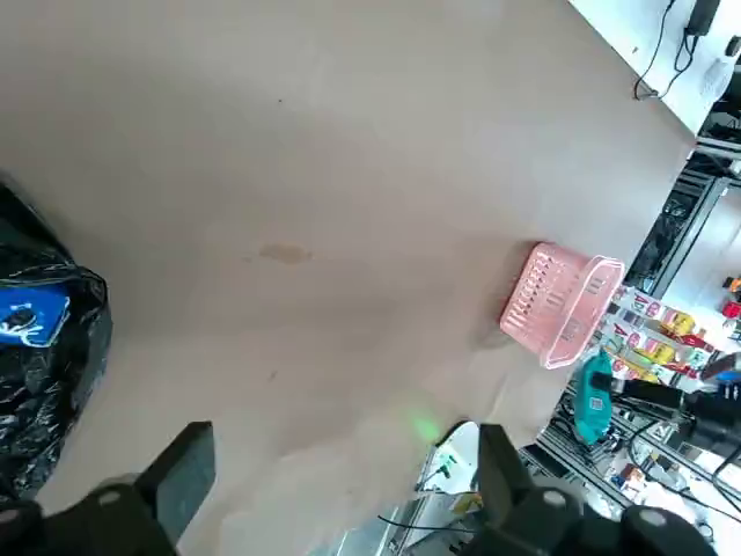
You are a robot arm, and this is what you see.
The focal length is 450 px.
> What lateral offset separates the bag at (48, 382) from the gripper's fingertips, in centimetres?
left 32.8
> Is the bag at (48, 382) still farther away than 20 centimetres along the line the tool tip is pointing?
yes
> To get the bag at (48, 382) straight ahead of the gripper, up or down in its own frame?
down
